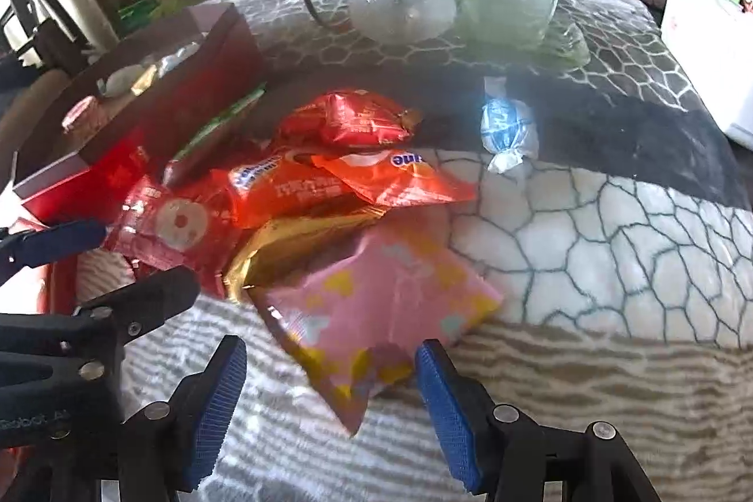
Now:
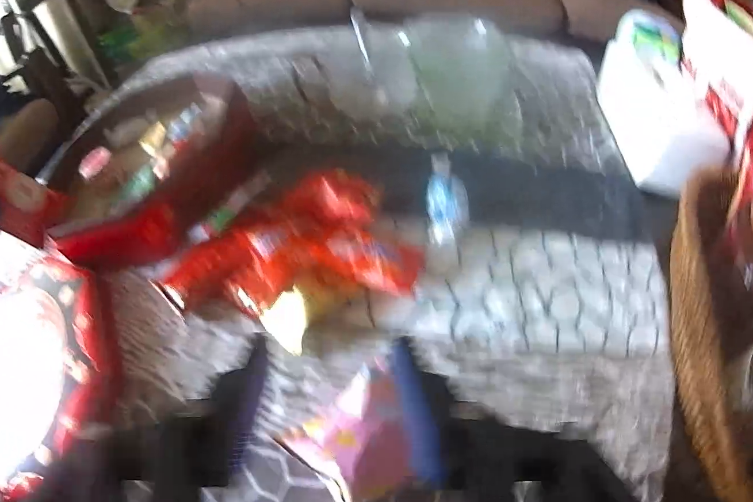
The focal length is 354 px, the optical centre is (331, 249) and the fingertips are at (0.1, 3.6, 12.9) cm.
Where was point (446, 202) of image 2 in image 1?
[508, 120]
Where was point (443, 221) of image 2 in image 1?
[505, 145]
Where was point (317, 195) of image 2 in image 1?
[327, 113]
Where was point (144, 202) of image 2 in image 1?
[109, 137]
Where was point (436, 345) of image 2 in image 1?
[502, 330]
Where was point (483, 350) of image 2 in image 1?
[570, 341]
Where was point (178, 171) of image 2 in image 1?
[151, 98]
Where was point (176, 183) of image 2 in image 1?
[148, 111]
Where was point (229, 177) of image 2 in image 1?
[216, 105]
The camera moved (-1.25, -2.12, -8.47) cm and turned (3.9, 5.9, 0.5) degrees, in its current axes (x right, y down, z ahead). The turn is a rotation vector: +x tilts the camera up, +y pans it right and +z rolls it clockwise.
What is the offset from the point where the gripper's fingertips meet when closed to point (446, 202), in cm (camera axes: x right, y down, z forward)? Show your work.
In image 1: (508, 120)
Lens distortion: too large to triangulate
Depth ≈ 25.6 cm
Right of the camera ≈ 8.6 cm
Down from the camera ≈ -3.6 cm
From the fingertips = (right, down, depth) − fingertips = (8.6, -3.6, 25.6) − (0.1, 3.6, 12.9) = (8.5, -7.2, 12.7) cm
If I closed now, would that point be between the fingertips? no
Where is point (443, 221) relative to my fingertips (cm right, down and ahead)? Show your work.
In image 1: (505, 145)
Lens distortion: too large to triangulate
Depth ≈ 25.5 cm
Right of the camera ≈ 8.3 cm
Down from the camera ≈ -2.1 cm
From the fingertips = (right, down, depth) − fingertips = (8.3, -2.1, 25.5) − (0.1, 3.6, 12.9) = (8.2, -5.7, 12.6) cm
If I closed now, would that point be between the fingertips? no
